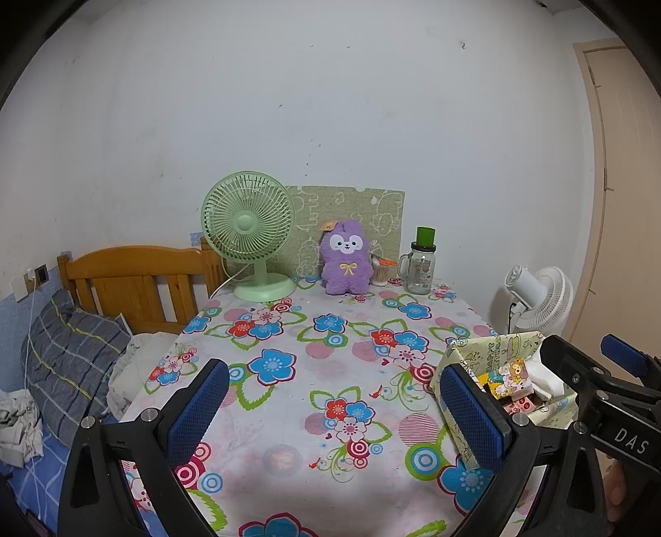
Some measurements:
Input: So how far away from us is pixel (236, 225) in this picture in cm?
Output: Looks like 50.8 cm.
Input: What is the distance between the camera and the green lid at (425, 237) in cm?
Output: I'd say 64.7 cm.
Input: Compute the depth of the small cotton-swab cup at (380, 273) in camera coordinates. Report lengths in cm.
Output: Approximately 73.3 cm.
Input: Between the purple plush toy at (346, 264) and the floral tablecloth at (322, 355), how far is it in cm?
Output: ~29.7 cm
